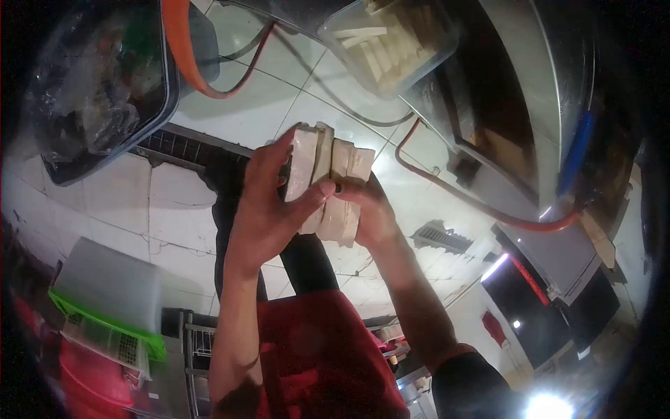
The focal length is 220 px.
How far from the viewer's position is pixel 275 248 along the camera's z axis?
0.672 feet

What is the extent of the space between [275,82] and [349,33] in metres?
0.324

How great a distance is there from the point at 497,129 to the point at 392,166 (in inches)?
19.50

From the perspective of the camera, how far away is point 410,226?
124.7 cm

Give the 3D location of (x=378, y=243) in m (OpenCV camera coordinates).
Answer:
(0.063, 0.044, 0.278)

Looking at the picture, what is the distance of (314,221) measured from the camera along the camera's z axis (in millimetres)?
228

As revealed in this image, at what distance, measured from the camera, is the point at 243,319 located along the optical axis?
209 mm

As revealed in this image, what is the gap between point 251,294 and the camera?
0.717 feet

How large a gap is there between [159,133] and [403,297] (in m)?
0.824

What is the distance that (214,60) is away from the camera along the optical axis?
1.484 ft

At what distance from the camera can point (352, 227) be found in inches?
10.25

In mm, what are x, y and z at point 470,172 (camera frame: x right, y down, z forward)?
(742, -203, 951)

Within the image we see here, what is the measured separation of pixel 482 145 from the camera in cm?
67.1

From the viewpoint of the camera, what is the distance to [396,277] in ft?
0.943

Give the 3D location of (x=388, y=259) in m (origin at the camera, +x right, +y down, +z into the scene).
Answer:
(0.079, 0.067, 0.283)

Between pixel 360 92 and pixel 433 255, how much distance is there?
141.2 cm

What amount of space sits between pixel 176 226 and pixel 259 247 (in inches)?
31.55
